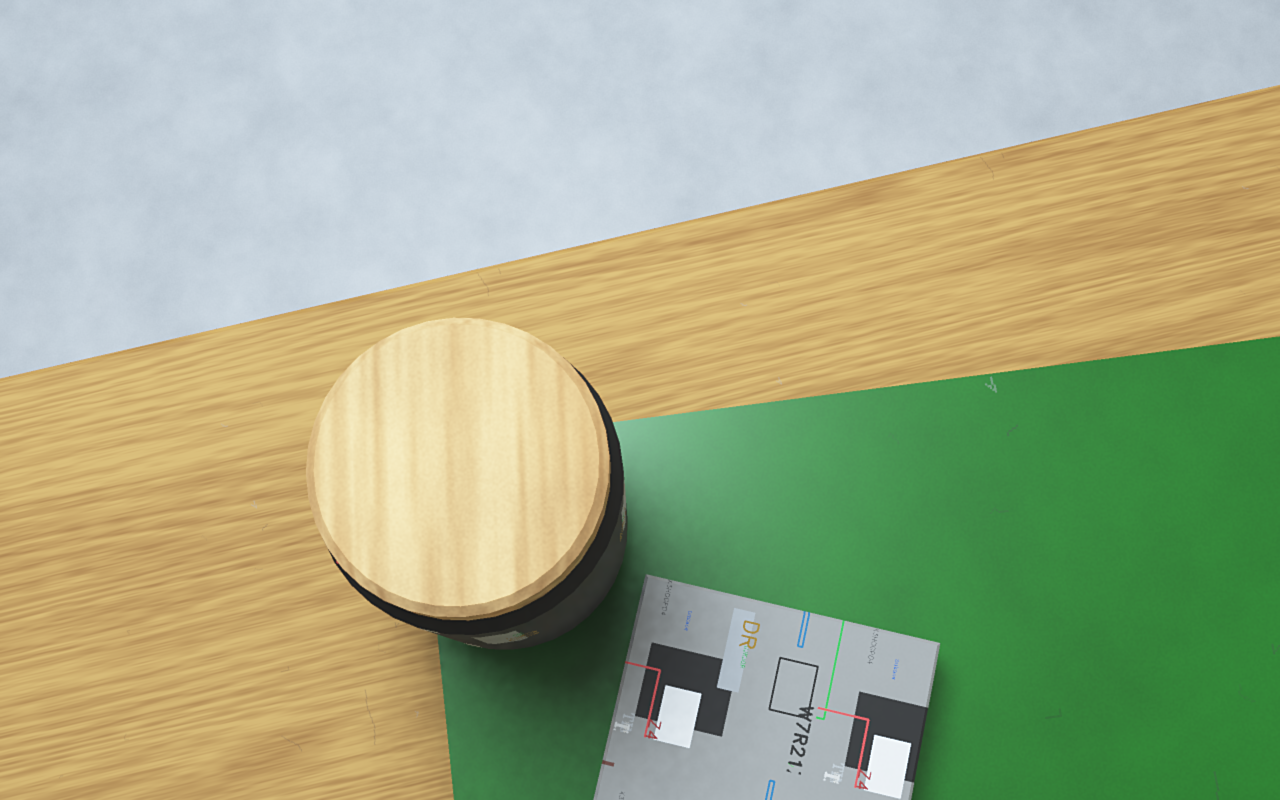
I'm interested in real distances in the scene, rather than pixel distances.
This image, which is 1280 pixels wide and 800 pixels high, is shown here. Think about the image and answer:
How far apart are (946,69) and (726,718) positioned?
83.2 cm

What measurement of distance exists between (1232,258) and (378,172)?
0.77 metres

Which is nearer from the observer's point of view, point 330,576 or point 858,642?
point 858,642

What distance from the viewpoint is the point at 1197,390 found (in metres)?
0.40

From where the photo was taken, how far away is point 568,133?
1.08 meters

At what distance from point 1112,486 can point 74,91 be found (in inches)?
36.71

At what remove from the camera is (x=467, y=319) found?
0.29 m

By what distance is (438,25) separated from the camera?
1102 millimetres

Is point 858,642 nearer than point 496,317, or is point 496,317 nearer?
point 858,642

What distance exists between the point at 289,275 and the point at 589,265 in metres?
0.69

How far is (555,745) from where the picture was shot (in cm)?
38.3

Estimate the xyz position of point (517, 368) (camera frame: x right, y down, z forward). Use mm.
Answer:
(-25, -6, 287)

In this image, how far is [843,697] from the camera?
364 mm

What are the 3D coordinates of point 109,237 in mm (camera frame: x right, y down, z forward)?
(-398, -122, 1067)

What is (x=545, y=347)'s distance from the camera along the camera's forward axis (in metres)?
0.29

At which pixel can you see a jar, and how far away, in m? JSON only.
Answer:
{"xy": [470, 484], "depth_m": 0.283}

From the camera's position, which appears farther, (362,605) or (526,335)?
(362,605)

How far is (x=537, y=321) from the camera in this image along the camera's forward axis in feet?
1.34
